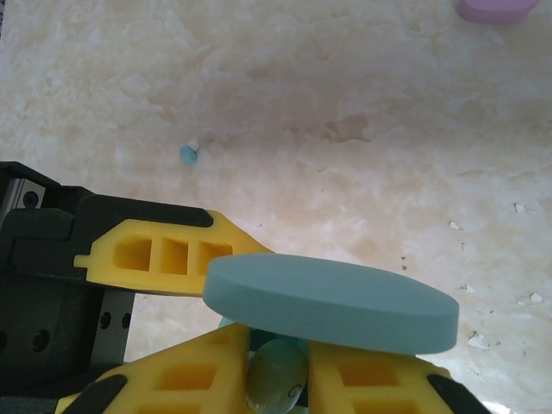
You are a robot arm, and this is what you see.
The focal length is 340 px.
For a vector drawn from the small turquoise earbud at x=189, y=153 to the lid at x=328, y=302 in image coordinates, does its horizontal component point right or left? right
If fog creeps into the image from the bottom edge, which of the small turquoise earbud at x=189, y=153 or the lid at x=328, y=302 is swallowed first? the lid
Pulled directly away from the camera, would the small turquoise earbud at x=189, y=153 lead the way ahead of the pale blue-green earbud at x=274, y=385? yes
If you stood behind the camera looking the way it points, which hand would be on the side of the small turquoise earbud at x=189, y=153: left or right? left
If the photo were read like a map with north at the top, which of the lid at x=328, y=302 or the small turquoise earbud at x=189, y=153 would be further north? the small turquoise earbud
